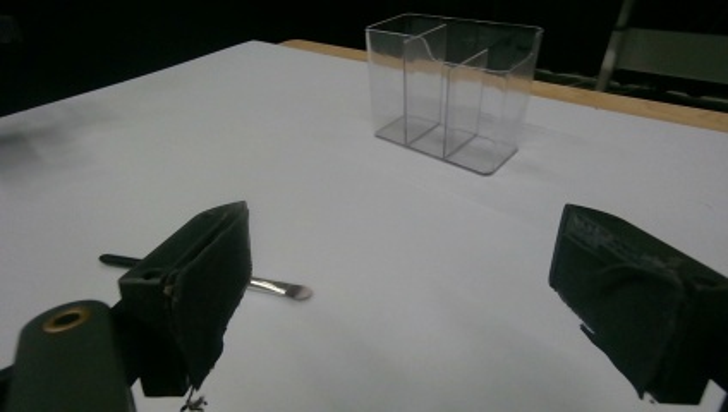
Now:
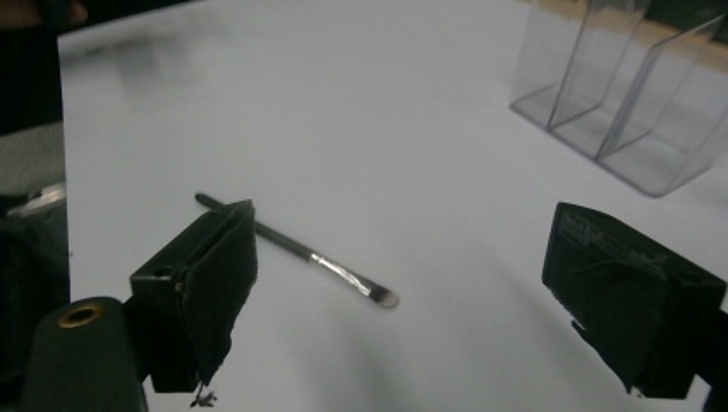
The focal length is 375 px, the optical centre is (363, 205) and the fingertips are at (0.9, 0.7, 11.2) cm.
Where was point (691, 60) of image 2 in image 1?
[479, 84]
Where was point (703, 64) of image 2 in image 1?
[488, 85]
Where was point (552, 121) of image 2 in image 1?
[407, 139]
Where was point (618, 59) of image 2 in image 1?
[440, 91]
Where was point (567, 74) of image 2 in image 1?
[405, 106]
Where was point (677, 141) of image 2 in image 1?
[490, 134]
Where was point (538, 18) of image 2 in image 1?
[375, 70]
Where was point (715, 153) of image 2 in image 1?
[518, 140]
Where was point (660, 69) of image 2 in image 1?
[463, 91]
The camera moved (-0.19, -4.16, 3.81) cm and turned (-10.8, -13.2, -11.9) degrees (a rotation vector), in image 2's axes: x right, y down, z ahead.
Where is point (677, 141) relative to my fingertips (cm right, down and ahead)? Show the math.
Same point in image 1: (490, 134)
Lens distortion: small
Without the rotation = (490, 134) rotated by (10.8, 13.2, 11.9) degrees = (629, 87)
Parallax in y = 87 - 141 = -54 px
Pixels from centre = 87 - 205 = -118 px
Depth = (focal length * move down - pixels from centre * move ahead) / parallax = (375 * (-4.16) - (-118) * 3.81) / (-54) = (-1560 - (-449.58)) / (-54) = -1110.42 / (-54) = 20.6 cm
Right of the camera: about 17.5 cm
Down from the camera: about -3.6 cm
Offset = (right, down, depth) - fingertips = (17.5, -3.6, 20.6) - (0.9, 0.7, 11.2) = (16.6, -4.3, 9.4) cm
Would the fingertips close on that exact spot? no
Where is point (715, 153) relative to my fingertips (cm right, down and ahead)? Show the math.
Same point in image 1: (518, 140)
Lens distortion: small
Without the rotation = (518, 140) rotated by (10.8, 13.2, 11.9) degrees = (664, 100)
Parallax in y = 100 - 153 = -53 px
Pixels from centre = 100 - 205 = -105 px
Depth = (focal length * move down - pixels from centre * move ahead) / parallax = (375 * (-4.16) - (-105) * 3.81) / (-53) = (-1560 - (-400.05)) / (-53) = -1159.95 / (-53) = 21.9 cm
Right of the camera: about 20.8 cm
Down from the camera: about -3.1 cm
Offset = (right, down, depth) - fingertips = (20.8, -3.1, 21.9) - (0.9, 0.7, 11.2) = (19.9, -3.8, 10.7) cm
Would the fingertips close on that exact spot? no
